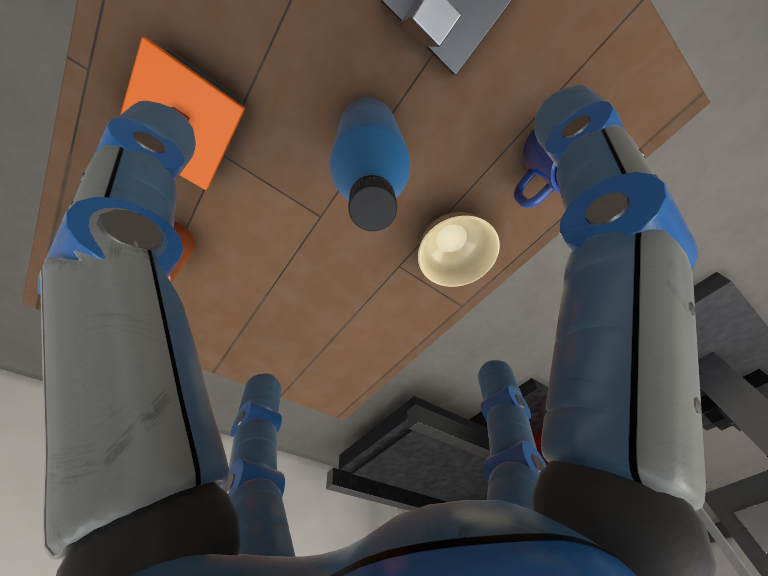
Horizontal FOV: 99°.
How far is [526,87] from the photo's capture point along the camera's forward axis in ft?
1.23

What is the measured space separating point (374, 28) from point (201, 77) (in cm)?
18.0

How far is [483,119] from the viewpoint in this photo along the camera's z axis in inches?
15.47

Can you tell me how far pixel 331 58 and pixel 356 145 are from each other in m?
0.19

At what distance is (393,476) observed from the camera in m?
2.06

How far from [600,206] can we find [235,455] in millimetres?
144

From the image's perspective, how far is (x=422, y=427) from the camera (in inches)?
64.17

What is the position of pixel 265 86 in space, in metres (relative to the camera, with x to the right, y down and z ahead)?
(-0.130, -0.221, 0.362)

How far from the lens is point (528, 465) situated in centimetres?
11.5

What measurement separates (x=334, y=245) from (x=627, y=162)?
1.432 ft

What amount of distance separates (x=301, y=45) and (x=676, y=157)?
4.849 ft

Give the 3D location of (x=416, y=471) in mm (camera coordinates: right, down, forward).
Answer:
(200, 1132, 2032)

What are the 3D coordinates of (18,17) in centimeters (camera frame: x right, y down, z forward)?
(-99.5, -73.6, 89.7)

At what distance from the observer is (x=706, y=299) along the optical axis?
1543mm

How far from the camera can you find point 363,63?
0.35 meters

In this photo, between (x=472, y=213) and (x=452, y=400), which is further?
(x=452, y=400)

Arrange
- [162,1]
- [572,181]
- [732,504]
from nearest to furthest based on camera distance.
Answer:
1. [572,181]
2. [162,1]
3. [732,504]

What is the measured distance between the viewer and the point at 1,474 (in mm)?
1452

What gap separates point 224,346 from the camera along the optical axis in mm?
593

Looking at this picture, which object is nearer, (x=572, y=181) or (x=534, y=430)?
(x=572, y=181)

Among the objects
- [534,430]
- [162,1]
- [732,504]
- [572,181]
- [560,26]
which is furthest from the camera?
[534,430]

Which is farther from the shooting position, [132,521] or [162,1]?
[162,1]

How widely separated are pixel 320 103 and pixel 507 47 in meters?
0.21
